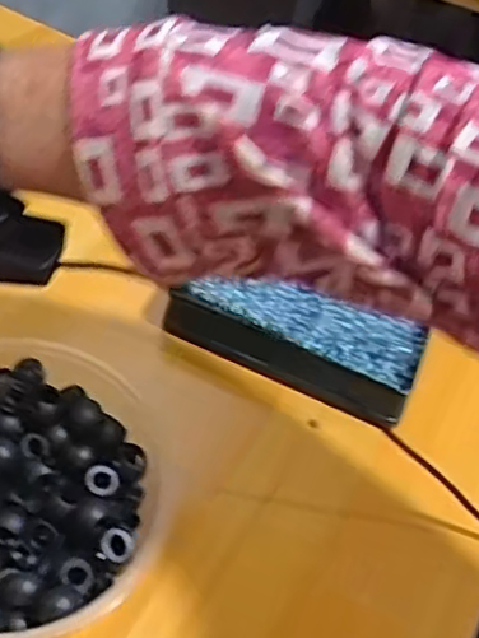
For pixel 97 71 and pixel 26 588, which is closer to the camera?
pixel 97 71

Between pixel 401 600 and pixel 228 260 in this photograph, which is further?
pixel 401 600

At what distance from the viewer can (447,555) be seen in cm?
41.8

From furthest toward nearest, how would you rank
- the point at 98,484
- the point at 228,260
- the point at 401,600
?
the point at 401,600 → the point at 98,484 → the point at 228,260

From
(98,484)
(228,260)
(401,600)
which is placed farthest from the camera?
(401,600)

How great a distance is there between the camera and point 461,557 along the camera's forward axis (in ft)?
1.37

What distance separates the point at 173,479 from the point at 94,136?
0.21 meters

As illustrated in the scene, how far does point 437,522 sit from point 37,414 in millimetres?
211

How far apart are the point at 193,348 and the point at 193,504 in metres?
0.10

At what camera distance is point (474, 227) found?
0.24m

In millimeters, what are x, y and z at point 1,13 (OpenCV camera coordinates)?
(-221, -285, 692)

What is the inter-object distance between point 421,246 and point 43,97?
13.9cm

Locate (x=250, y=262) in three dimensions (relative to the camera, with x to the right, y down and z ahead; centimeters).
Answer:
(0.3, -2.2, 30.1)

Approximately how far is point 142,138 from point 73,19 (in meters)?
0.63

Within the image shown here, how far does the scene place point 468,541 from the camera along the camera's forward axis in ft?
1.40

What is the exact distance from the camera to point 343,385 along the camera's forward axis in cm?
45.4

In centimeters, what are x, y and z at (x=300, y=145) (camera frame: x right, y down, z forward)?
(2.0, -5.8, 26.2)

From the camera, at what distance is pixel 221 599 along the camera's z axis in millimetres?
387

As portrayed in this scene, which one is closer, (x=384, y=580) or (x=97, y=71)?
(x=97, y=71)

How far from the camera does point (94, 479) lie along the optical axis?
1.185 ft

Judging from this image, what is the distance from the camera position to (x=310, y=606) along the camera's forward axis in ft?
1.29

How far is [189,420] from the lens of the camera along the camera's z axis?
1.454 ft

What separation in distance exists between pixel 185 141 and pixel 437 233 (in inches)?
3.39
